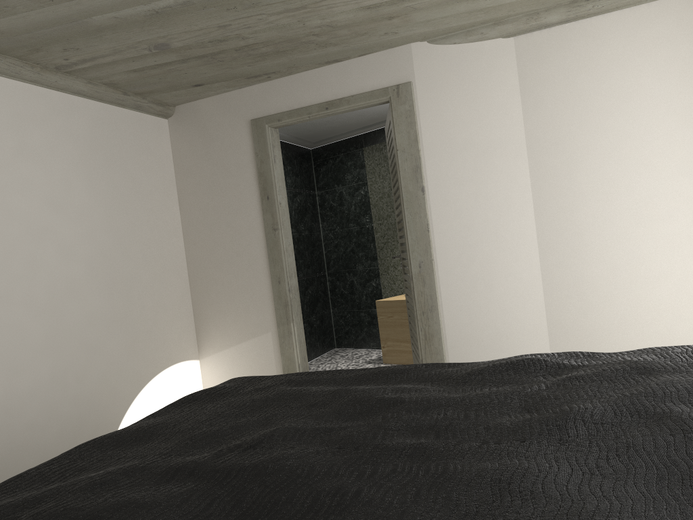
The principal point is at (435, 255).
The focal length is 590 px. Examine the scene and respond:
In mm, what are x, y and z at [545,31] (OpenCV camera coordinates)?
(763, -1542, 4069)

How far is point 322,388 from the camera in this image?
244cm

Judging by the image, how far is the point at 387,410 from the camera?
6.51 ft

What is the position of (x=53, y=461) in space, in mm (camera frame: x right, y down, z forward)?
(-1217, 655, 1883)

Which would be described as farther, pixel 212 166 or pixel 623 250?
pixel 212 166

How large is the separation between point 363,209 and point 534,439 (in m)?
6.34

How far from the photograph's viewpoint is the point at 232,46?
3.96m

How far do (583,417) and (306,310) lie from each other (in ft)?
20.4

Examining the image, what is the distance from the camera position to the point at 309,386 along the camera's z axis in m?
2.53

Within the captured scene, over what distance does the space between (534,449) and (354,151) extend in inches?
259

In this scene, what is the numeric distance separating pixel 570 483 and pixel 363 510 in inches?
17.7

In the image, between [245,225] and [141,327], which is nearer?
[141,327]

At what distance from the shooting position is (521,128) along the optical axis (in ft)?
13.7

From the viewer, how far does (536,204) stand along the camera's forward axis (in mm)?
4182

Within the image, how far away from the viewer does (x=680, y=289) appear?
152 inches

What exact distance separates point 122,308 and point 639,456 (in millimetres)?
4240

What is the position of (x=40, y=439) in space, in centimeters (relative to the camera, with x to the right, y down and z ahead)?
(-249, 116, 372)

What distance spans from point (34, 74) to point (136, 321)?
1.89 metres

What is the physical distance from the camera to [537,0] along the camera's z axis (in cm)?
380

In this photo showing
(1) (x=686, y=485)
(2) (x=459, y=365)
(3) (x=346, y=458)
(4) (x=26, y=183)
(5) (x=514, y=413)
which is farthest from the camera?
(4) (x=26, y=183)

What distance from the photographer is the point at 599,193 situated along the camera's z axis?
4.01m

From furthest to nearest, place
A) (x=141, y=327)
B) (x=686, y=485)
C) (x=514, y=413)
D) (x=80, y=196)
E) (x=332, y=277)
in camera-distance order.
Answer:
(x=332, y=277) > (x=141, y=327) > (x=80, y=196) > (x=514, y=413) > (x=686, y=485)
